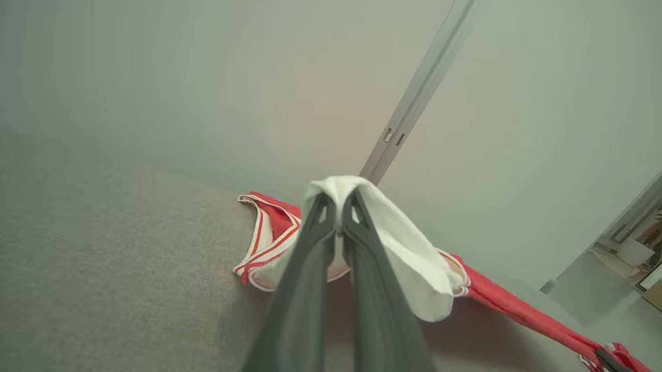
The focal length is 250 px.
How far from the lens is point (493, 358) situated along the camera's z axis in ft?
0.922

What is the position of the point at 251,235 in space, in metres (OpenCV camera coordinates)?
(-0.091, 0.067, 0.283)

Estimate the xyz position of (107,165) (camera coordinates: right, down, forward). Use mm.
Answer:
(-264, -13, 286)

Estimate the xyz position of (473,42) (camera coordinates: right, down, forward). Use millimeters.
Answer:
(321, -305, 566)

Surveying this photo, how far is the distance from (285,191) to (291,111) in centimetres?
21.6

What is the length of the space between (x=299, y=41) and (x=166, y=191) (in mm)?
393

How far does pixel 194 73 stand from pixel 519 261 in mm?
1230

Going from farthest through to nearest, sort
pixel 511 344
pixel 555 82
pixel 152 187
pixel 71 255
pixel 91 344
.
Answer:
pixel 555 82, pixel 511 344, pixel 152 187, pixel 71 255, pixel 91 344

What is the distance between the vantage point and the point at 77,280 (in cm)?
16.5

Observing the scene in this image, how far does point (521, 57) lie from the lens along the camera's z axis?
1.946 ft

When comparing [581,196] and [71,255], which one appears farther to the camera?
[581,196]

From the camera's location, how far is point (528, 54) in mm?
591

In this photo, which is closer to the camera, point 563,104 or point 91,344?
point 91,344

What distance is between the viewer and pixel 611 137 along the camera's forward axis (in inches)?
29.14

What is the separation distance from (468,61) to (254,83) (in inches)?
19.46

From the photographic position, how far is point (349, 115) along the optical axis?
0.608 metres

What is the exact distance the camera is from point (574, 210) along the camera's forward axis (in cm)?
86.5

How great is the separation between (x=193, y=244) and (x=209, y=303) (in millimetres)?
65

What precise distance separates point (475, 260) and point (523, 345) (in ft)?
2.148

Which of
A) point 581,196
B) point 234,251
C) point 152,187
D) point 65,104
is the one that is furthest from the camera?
point 581,196

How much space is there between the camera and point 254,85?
545 millimetres

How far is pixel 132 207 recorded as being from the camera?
0.797ft

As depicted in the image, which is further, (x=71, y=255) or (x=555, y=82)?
(x=555, y=82)
